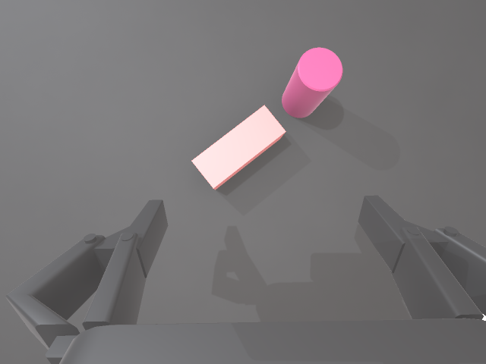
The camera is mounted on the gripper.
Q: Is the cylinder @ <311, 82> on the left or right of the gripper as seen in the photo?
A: right
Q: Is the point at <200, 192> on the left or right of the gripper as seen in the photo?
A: left
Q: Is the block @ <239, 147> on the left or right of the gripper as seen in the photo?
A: left
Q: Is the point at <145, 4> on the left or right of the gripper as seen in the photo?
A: left
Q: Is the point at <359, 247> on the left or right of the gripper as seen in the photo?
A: right
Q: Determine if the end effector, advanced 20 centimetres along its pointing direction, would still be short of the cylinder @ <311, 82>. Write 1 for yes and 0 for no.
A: 0
